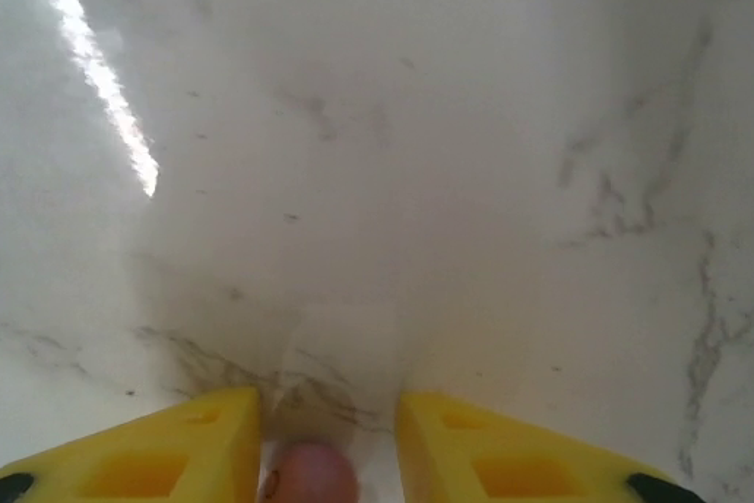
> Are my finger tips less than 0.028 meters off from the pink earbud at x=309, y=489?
Yes
